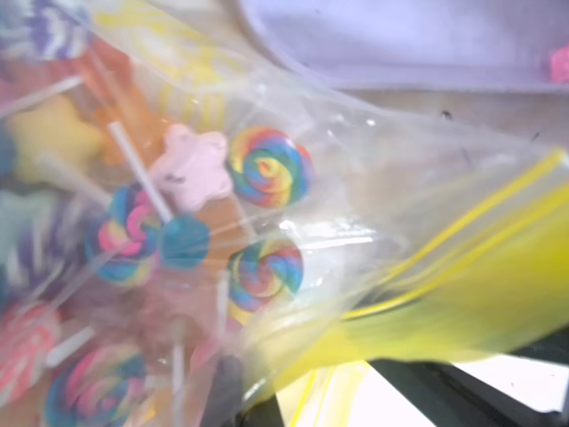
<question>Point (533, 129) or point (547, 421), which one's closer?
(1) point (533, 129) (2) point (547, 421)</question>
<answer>2</answer>
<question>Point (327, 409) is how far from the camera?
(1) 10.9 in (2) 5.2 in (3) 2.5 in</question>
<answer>2</answer>
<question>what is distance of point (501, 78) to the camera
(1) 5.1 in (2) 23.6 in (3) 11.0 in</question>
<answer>1</answer>
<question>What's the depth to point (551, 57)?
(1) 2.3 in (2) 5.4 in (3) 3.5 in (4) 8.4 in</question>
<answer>2</answer>
